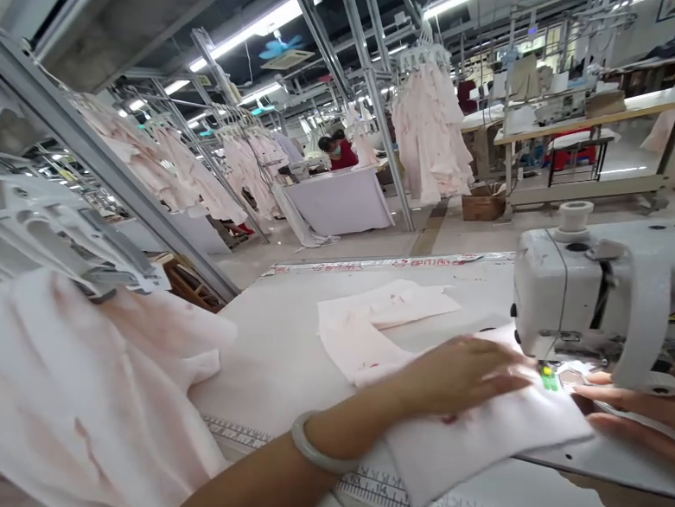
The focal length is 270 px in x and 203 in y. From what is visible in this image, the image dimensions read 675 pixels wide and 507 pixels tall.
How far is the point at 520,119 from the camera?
1.687 m

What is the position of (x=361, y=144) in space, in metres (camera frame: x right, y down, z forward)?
(0.196, -1.194, 2.352)

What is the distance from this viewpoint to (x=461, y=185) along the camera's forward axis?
89.35 inches

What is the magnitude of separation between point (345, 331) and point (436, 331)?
134 millimetres

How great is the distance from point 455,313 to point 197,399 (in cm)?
42.7

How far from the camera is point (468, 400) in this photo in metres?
0.235

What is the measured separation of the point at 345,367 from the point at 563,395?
0.234m

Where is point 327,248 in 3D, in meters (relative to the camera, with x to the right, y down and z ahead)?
(-0.100, -0.054, 2.821)

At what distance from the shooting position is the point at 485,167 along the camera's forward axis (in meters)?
3.173

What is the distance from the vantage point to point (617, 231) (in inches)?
6.83

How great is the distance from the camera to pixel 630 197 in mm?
2021

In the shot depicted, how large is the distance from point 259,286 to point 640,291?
0.656 m

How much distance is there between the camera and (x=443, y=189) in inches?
90.03

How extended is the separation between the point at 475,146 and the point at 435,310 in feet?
11.005

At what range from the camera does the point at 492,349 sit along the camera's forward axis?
27.0 centimetres

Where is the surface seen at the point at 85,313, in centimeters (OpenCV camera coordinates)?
(-22.1, 7.0, 23.2)

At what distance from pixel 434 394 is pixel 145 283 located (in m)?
0.294

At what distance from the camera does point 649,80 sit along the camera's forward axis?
4153 mm
